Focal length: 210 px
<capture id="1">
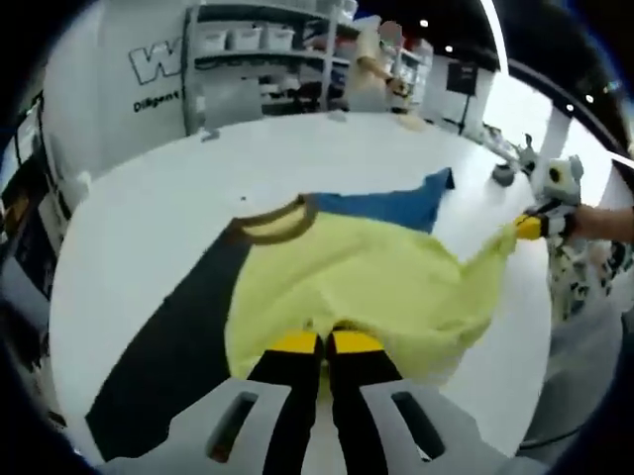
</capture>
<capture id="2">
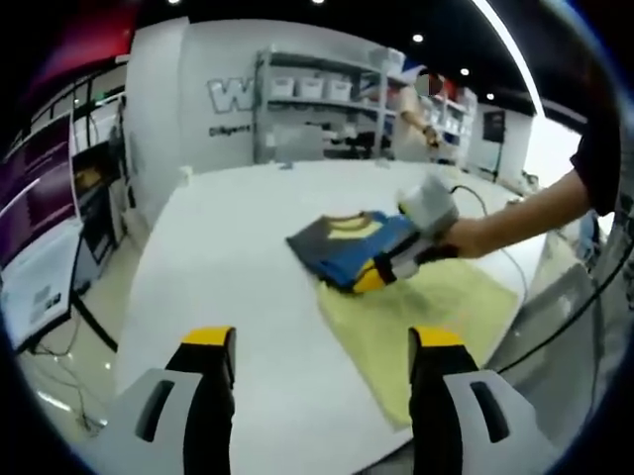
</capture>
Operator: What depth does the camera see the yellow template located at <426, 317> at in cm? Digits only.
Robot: 28.1
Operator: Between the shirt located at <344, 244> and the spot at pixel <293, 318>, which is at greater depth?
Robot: shirt located at <344, 244>
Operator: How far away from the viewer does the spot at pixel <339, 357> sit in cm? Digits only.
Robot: 22.9
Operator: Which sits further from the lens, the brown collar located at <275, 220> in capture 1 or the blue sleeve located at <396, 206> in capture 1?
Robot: blue sleeve
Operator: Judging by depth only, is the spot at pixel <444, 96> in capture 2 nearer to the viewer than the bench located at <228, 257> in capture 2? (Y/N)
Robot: N.
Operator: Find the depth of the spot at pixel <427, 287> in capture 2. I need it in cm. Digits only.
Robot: 33.7
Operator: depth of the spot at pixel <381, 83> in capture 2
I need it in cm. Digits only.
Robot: 211.6
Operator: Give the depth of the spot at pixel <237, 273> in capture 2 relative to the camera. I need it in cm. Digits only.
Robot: 34.5
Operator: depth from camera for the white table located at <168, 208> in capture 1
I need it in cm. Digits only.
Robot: 31.9
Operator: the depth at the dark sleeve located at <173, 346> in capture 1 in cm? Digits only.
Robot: 15.9
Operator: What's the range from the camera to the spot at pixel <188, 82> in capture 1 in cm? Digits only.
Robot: 142.4
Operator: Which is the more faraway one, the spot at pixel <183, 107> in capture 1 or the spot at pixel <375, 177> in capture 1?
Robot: spot at pixel <183, 107> in capture 1
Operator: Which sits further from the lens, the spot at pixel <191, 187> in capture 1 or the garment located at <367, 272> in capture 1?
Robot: spot at pixel <191, 187> in capture 1
